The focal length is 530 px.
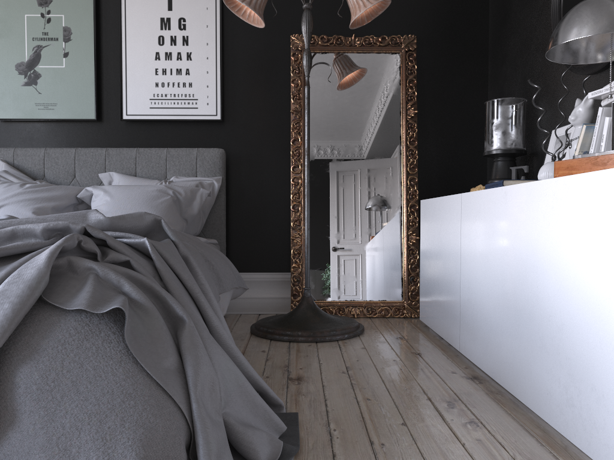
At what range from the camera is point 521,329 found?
2035 mm

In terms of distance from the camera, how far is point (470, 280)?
2642 millimetres

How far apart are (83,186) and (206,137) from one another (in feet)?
3.28

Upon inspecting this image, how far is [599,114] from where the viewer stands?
2048 millimetres

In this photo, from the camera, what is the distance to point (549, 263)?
181cm

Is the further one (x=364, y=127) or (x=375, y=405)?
(x=364, y=127)

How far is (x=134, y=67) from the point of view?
4.12 m

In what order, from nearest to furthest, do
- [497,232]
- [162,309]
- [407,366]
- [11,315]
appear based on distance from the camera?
[11,315] → [162,309] → [497,232] → [407,366]

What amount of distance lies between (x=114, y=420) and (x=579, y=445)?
53.3 inches

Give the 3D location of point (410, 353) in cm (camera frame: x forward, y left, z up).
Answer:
(296, -58, -63)

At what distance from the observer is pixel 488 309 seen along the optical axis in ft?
7.83

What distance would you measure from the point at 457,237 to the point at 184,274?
1.57 metres

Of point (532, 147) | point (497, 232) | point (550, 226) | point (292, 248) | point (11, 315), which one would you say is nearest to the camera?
point (11, 315)

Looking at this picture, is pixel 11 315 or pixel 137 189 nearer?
pixel 11 315

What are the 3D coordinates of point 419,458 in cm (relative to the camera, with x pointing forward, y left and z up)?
(165, -35, -68)

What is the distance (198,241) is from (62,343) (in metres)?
1.79

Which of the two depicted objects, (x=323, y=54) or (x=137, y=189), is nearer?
(x=137, y=189)

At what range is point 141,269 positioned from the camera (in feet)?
5.63

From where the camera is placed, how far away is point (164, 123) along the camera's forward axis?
4.19 meters

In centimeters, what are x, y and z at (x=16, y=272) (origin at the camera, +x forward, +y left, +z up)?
(150, 82, -9)

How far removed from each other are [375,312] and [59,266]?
2791 mm

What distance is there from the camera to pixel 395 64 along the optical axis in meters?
4.16

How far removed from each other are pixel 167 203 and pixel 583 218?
2625 millimetres
